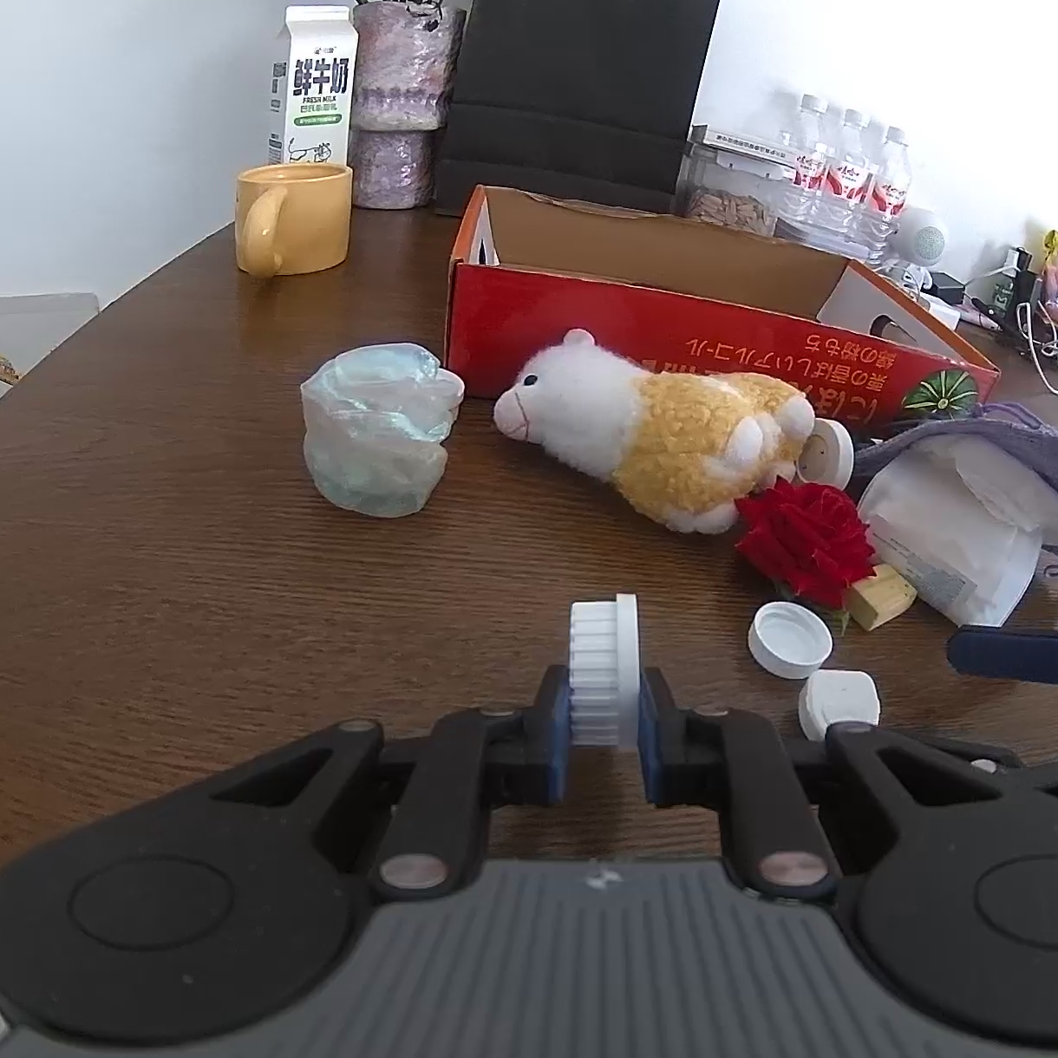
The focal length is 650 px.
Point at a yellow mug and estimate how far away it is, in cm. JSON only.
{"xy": [294, 207], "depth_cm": 39.2}
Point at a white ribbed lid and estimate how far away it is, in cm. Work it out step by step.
Location: (602, 626)
Opposite edges: (604, 602), (604, 746)
Size in the image = 746 - 602 = 144 px
Actual size ≈ 3.4 cm
Depth = focal length × actual size / size in the image = 650 × 3.4 / 144 = 15.3 cm
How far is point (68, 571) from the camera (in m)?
0.18
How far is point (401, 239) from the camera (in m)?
0.54
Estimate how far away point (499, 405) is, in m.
0.27
